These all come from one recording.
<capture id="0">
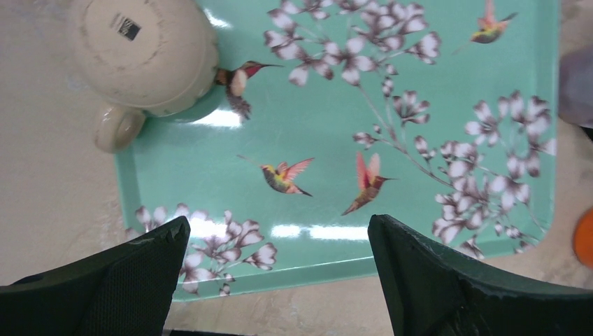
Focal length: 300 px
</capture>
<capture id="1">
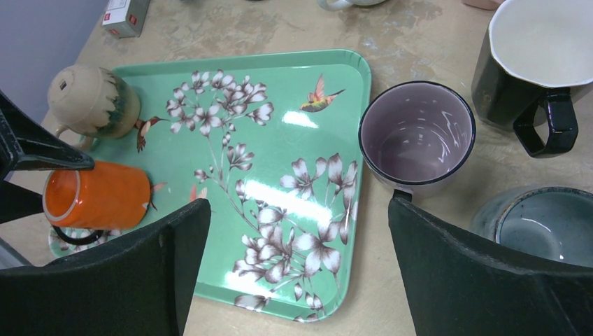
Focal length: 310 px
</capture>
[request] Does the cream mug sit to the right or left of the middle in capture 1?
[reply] left
